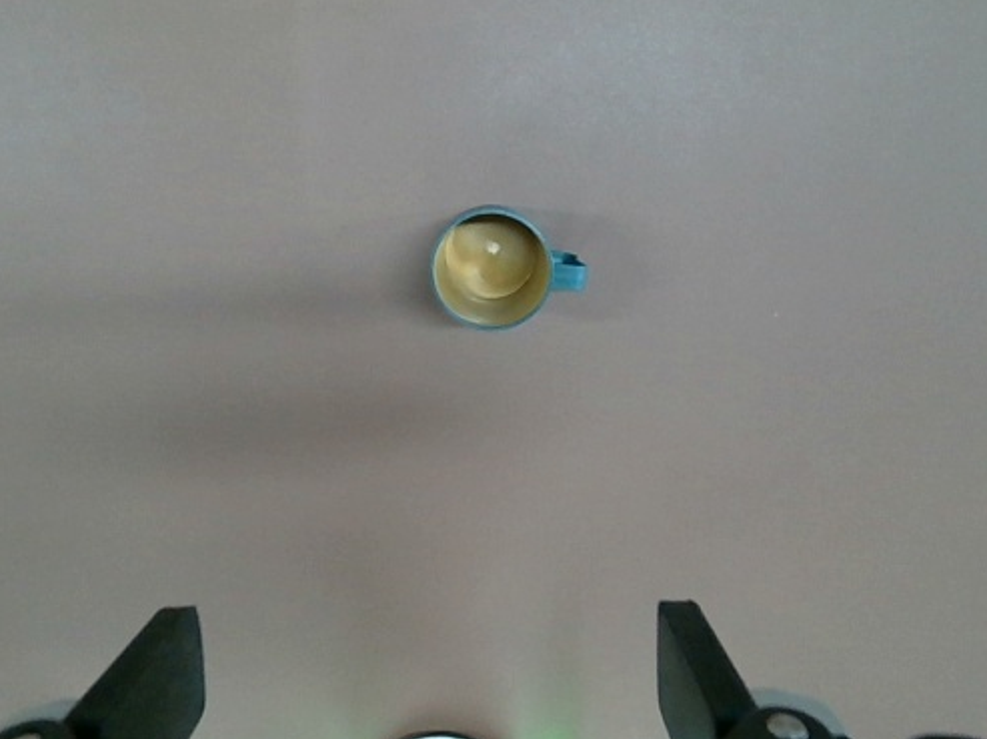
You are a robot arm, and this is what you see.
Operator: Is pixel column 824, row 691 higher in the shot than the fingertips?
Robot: No.
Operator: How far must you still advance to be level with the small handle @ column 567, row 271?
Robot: Looks like 42.0 cm.
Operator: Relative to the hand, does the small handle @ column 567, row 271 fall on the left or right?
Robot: For the small handle @ column 567, row 271, it's right.
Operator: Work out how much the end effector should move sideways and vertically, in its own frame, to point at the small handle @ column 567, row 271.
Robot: It's 7.8 cm right and 5.9 cm up in the gripper's frame.
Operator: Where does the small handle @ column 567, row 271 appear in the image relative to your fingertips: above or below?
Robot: The small handle @ column 567, row 271 appears above the fingertips in the image.
